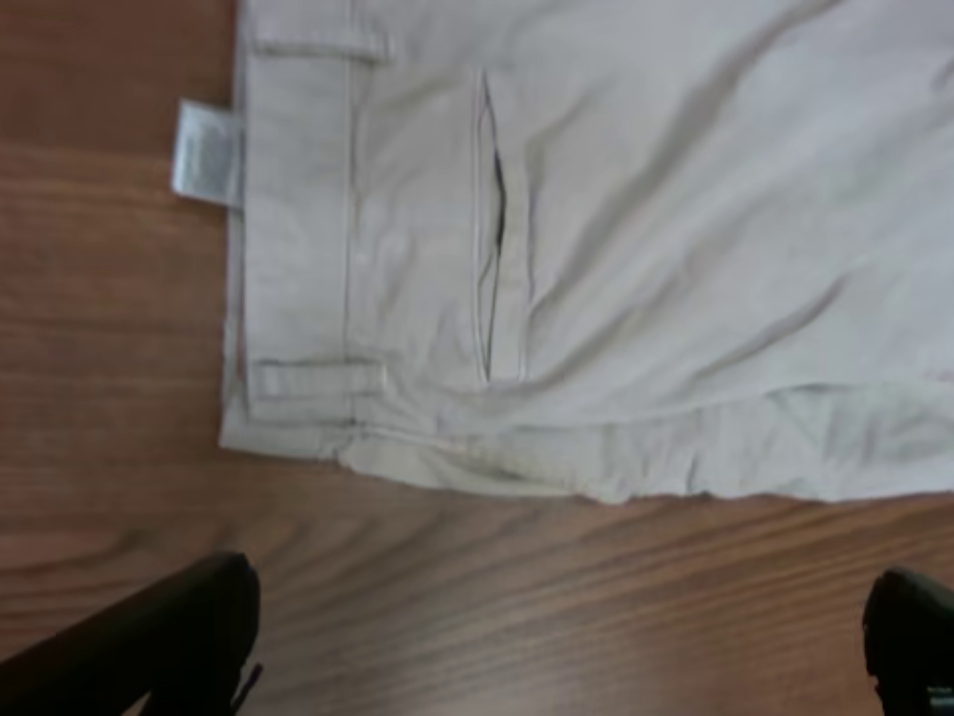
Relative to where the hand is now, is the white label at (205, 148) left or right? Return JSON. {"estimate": "left"}
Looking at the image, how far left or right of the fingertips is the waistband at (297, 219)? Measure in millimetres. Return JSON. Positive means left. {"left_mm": 105}
